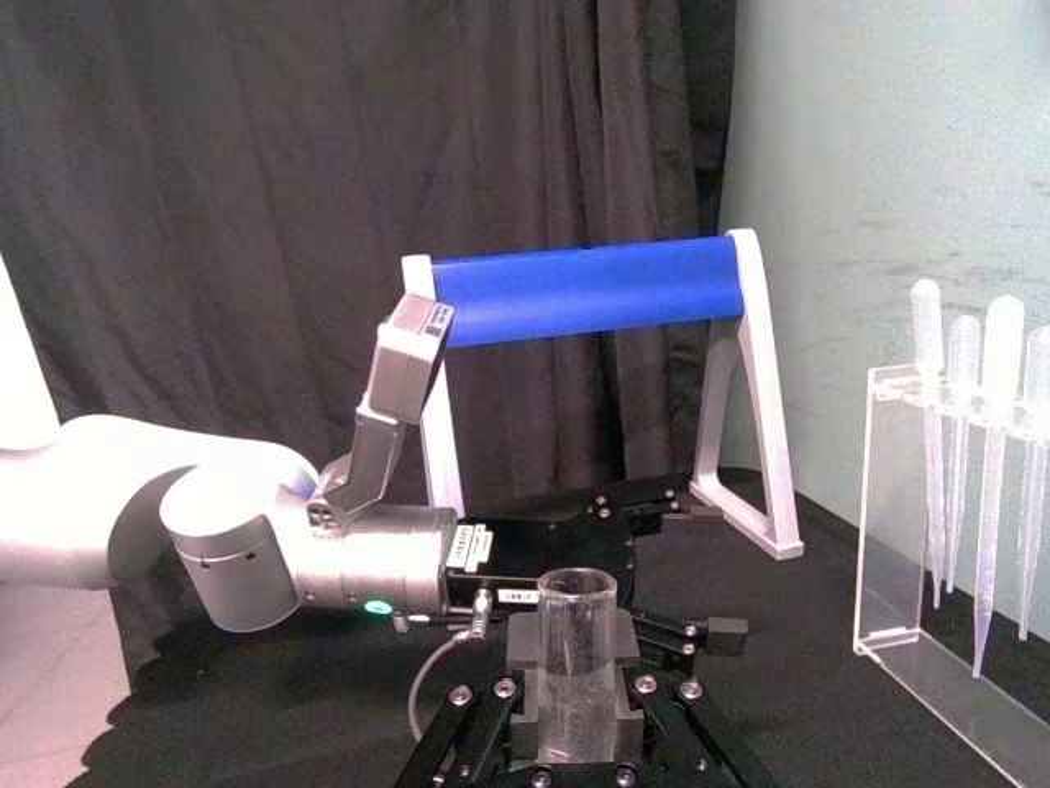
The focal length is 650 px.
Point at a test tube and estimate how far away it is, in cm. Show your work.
Position in the image: (588, 606)
Opposite edges: (538, 665), (614, 665)
Span in pixels = 614 - 538 = 76 px
Actual span ~ 1.7 cm
Distance = focal length * actual span / span in pixels = 650 * 1.7 / 76 = 14.5 cm
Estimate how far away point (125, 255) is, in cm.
116.8
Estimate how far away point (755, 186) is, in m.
1.190
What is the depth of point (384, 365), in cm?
25.7
